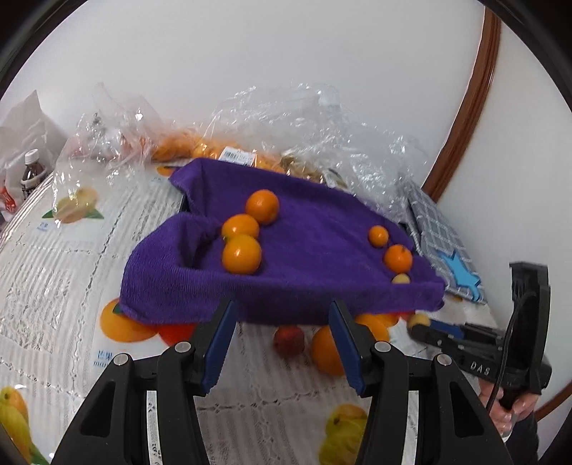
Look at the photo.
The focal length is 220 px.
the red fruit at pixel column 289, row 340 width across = 2.2 cm
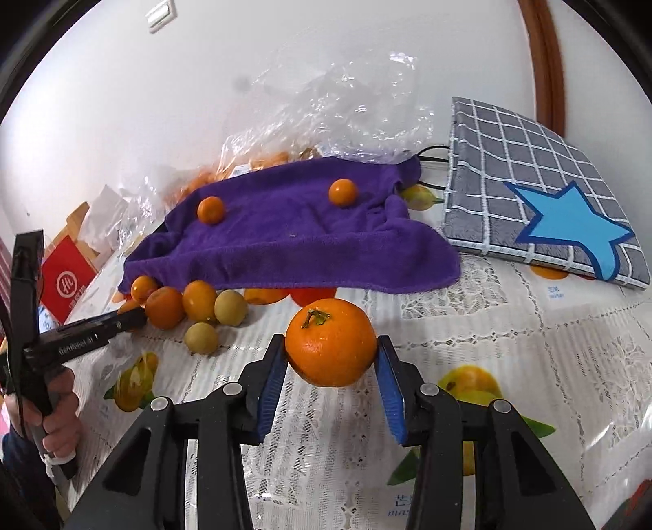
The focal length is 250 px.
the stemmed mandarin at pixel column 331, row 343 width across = 4.0 cm
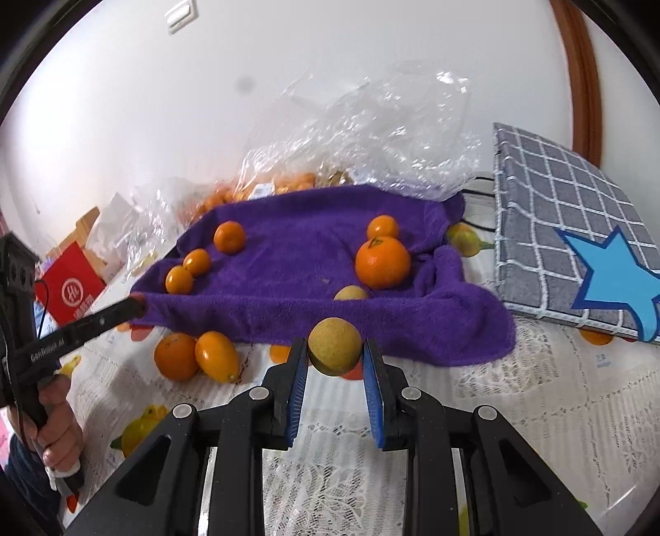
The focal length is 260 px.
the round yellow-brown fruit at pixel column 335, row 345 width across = 2.5 cm
